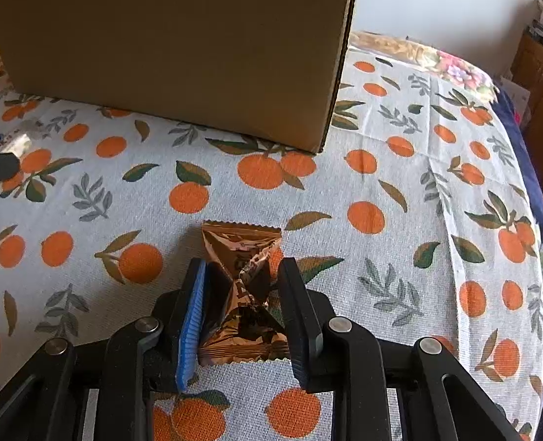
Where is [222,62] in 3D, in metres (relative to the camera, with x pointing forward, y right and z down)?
(0.136, -0.023, -0.079)

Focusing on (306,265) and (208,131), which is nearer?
(306,265)

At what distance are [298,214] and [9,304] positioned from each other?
6.03 inches

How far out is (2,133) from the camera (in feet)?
0.554

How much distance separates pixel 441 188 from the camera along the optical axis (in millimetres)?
166

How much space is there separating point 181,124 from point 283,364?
0.151 metres

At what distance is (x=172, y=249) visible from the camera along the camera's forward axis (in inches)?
5.20

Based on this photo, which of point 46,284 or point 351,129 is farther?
point 351,129

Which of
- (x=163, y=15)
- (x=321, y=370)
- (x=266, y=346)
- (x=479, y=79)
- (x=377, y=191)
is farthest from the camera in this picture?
(x=479, y=79)

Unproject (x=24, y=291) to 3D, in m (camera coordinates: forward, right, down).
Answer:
(0.108, -0.117, 0.038)

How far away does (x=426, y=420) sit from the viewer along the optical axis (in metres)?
0.050

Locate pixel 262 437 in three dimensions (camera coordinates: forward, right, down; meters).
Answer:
(0.091, -0.001, 0.080)

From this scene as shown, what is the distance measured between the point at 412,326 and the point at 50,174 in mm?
214

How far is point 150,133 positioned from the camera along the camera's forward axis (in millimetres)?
175

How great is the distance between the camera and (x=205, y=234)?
12.7 centimetres

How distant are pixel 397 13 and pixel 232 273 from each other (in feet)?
6.346

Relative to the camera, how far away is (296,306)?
0.088 metres

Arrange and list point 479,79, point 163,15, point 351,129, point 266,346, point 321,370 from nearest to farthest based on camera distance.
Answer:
point 321,370
point 266,346
point 163,15
point 351,129
point 479,79

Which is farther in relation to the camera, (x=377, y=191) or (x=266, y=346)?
(x=377, y=191)

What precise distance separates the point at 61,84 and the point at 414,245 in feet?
0.881

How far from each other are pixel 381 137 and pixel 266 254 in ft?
0.407

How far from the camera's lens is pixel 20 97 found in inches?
7.86

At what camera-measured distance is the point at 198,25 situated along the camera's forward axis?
0.121 metres
